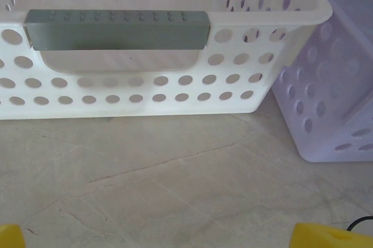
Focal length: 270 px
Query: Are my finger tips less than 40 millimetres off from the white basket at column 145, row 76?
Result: no
